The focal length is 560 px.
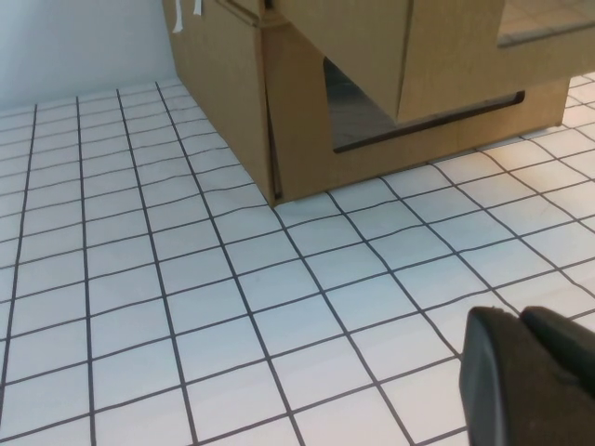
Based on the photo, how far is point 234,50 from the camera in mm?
359

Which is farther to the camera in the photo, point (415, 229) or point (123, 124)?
point (123, 124)

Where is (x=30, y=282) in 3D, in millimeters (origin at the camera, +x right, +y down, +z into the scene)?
(-161, 32, 341)

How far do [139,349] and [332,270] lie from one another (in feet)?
0.364

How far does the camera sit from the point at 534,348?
0.097 m

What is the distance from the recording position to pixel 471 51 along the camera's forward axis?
199mm

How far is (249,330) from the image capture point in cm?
28.8

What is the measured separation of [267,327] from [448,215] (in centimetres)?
14.1

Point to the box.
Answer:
(372, 103)

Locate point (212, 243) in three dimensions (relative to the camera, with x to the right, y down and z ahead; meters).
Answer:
(-0.055, 0.010, 0.354)

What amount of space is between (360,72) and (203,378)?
0.507ft

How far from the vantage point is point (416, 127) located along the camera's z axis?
39.5 cm

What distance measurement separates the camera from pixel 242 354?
27.4 cm

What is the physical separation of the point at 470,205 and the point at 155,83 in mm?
395

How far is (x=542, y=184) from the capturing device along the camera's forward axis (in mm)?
376

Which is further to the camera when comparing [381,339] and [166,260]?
[166,260]

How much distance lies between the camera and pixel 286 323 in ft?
0.947
